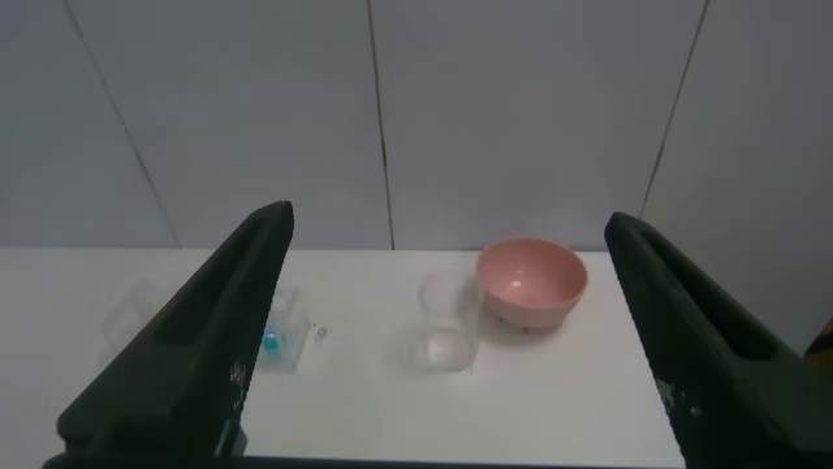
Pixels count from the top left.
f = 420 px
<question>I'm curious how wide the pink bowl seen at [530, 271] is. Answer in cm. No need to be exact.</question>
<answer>Somewhere near 14 cm.</answer>
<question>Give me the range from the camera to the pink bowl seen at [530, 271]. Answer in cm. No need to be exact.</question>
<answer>62 cm from the camera.</answer>
